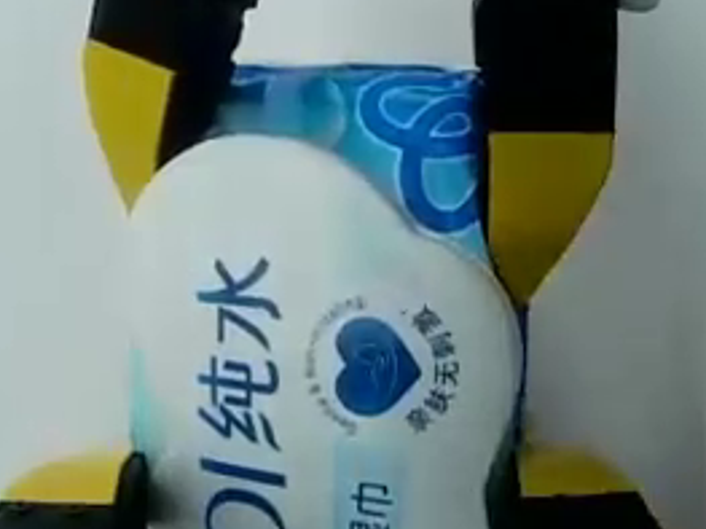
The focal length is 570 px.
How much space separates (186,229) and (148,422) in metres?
0.040

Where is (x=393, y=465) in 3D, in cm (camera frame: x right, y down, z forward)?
(0.7, 3.4, 9.2)

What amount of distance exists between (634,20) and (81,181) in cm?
31.1

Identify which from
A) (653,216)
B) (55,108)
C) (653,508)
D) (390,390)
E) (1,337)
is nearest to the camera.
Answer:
(390,390)

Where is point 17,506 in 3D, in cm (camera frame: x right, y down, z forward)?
(-5.4, 4.2, 7.6)

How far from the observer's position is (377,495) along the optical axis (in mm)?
92

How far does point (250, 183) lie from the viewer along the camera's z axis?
0.096 metres

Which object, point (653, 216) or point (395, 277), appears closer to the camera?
point (395, 277)

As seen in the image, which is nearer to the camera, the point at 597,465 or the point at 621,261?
the point at 597,465

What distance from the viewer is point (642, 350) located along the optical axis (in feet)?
0.711

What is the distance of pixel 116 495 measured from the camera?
0.085 meters

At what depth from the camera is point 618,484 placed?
0.086 m

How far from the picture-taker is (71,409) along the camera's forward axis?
0.250 metres

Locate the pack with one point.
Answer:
[328, 441]

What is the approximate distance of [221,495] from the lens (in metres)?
0.099

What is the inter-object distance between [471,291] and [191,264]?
4.9 centimetres

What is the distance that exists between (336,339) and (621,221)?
0.186 m

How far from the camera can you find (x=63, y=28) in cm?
31.8
